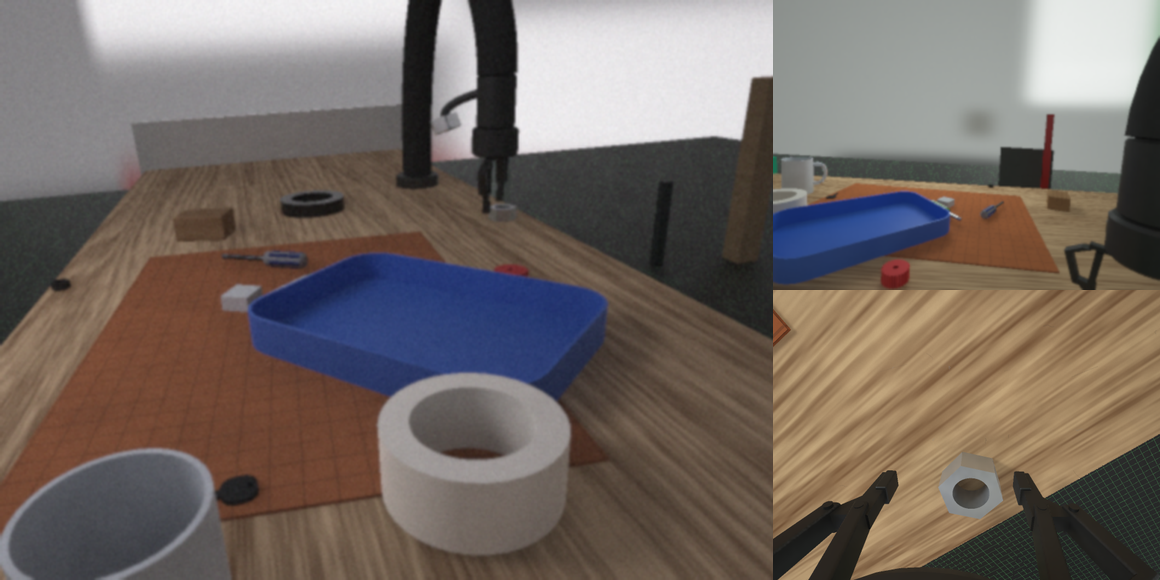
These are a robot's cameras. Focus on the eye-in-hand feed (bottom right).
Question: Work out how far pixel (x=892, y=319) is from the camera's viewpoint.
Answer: Depth: 12.2cm.

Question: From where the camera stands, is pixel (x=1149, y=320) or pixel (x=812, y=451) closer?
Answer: Pixel (x=1149, y=320) is nearer.

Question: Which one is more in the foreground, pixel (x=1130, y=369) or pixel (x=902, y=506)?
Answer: Pixel (x=1130, y=369) is in front.

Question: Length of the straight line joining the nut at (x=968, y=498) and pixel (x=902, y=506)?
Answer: approx 5.7cm

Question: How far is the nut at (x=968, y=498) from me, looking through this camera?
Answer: About 15.6cm.

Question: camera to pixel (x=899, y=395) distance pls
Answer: I'd say 13.9cm.

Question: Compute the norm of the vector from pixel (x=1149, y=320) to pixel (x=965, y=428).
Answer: It's about 12.3cm.

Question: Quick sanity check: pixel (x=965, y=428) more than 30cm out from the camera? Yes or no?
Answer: No

